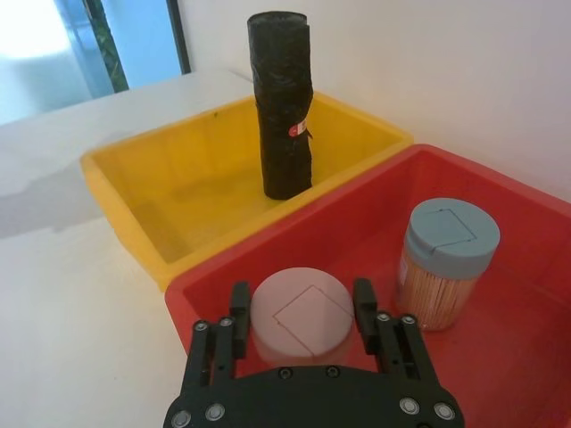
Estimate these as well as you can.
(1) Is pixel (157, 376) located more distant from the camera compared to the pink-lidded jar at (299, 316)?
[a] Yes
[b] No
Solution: a
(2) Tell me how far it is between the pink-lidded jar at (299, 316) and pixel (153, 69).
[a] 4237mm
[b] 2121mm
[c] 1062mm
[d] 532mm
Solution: c
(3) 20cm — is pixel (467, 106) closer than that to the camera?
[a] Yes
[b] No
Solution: b
